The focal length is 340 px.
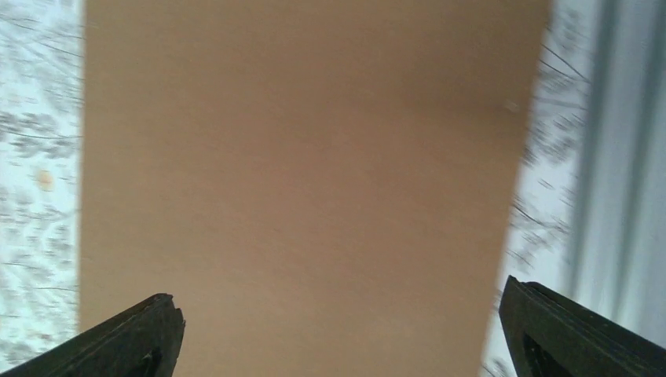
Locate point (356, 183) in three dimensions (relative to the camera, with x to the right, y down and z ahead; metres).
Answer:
(0.014, -0.005, 0.207)

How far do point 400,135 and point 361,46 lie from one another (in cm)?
5.7

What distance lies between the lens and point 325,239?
0.217 m

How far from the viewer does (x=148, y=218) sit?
0.823 feet

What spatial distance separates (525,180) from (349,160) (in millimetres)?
99

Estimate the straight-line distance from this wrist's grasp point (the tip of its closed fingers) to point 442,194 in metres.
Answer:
0.121

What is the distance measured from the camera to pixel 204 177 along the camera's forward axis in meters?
0.235

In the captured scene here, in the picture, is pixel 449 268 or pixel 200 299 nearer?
pixel 449 268

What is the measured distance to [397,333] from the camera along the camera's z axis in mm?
211

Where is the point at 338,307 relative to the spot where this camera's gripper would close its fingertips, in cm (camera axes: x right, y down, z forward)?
(0.1, 4.1, 12.4)

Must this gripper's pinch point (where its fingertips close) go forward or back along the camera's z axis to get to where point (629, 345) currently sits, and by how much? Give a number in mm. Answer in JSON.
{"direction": "back", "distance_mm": 36}

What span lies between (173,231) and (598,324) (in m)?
0.248

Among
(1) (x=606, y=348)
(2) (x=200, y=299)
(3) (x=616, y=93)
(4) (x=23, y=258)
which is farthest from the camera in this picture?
(4) (x=23, y=258)

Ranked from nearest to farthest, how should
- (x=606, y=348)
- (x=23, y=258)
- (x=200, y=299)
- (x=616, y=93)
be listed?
(x=606, y=348), (x=616, y=93), (x=200, y=299), (x=23, y=258)

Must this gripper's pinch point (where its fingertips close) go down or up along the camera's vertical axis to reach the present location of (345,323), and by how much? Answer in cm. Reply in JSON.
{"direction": "down", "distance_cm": 5.2}

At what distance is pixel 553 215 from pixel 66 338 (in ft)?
1.256

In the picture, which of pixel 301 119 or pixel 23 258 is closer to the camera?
pixel 301 119

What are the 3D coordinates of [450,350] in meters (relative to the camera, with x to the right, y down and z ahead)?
(0.070, 0.097, 0.204)

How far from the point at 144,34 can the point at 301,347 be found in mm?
243

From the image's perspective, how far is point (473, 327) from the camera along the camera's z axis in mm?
199

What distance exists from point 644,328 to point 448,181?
0.125m

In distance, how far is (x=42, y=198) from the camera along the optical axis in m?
0.277

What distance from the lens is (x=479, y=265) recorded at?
194 mm

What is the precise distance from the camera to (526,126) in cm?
18.1

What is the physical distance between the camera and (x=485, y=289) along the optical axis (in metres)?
0.194

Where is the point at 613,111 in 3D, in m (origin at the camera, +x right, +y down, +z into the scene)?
(0.143, -0.041, 0.170)
